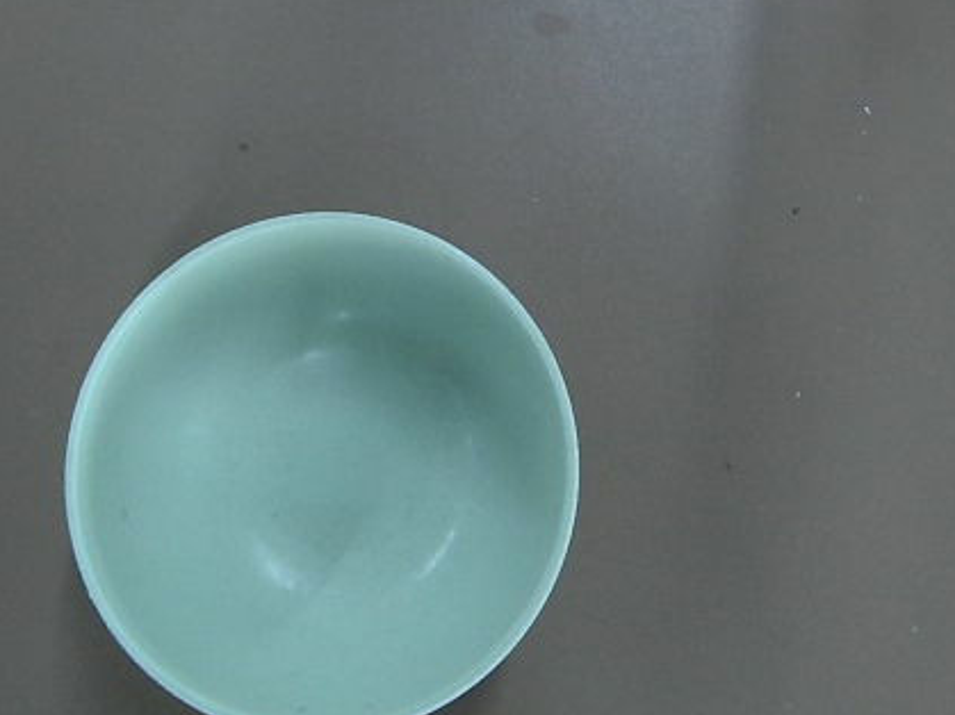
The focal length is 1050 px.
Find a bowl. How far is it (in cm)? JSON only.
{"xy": [322, 451], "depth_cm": 32.7}
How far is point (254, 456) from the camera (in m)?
0.325
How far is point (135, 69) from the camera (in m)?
0.359
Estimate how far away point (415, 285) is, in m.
0.306
